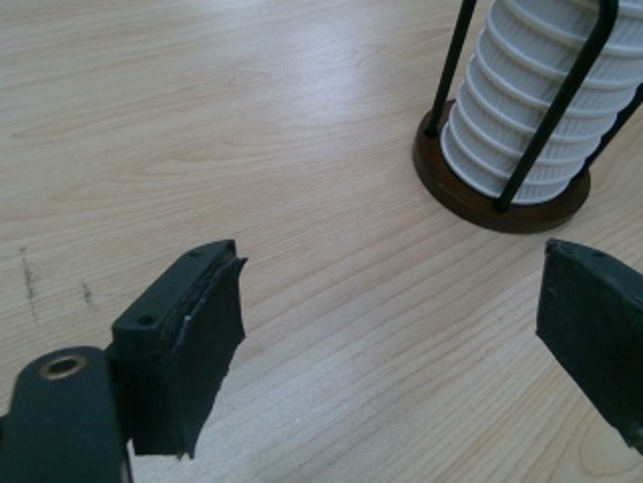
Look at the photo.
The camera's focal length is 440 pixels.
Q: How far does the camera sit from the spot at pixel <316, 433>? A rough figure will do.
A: around 17 cm
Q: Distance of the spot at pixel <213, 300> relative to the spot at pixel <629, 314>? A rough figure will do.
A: around 7 cm
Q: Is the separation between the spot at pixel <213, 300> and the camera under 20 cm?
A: yep
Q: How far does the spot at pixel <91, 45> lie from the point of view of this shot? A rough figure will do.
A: around 31 cm
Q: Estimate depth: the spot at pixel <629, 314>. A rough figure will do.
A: around 7 cm
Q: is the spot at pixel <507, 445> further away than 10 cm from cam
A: yep
